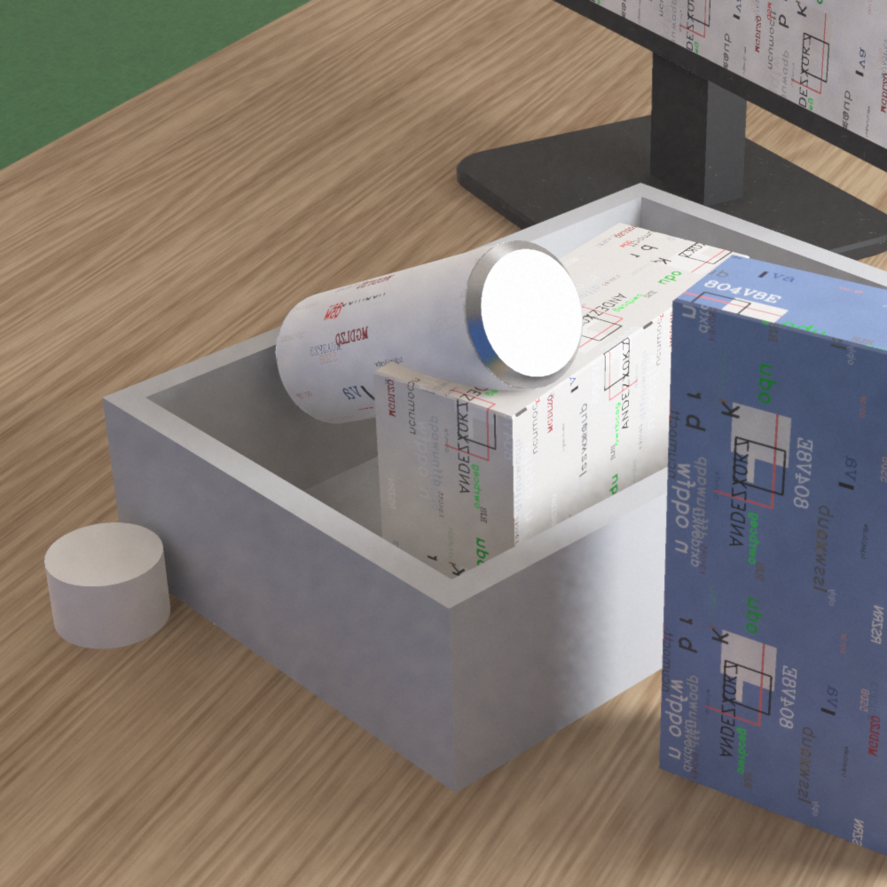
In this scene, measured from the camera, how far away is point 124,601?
0.734 meters

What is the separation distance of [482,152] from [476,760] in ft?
1.822

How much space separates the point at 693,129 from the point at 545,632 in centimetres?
46.5

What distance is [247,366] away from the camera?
78.6cm

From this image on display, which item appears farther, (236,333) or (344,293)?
(236,333)

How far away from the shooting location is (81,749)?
689 mm

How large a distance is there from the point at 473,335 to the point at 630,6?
1.445 ft

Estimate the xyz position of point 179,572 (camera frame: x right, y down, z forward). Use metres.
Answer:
(-0.102, 0.050, 0.761)

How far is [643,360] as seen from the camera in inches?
29.32

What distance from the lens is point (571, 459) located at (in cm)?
72.2

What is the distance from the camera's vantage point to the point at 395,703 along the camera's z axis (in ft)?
2.205

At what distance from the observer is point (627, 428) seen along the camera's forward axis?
0.750 m

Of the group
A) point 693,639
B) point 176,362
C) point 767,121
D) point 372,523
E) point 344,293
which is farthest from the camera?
point 767,121

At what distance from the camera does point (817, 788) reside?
633mm

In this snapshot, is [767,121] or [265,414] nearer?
[265,414]

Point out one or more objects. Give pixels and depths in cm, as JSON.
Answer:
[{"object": "can", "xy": [434, 329], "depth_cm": 69.6}]

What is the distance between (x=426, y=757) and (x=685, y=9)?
0.495 m

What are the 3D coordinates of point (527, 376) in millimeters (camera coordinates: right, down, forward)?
(29, -23, 689)
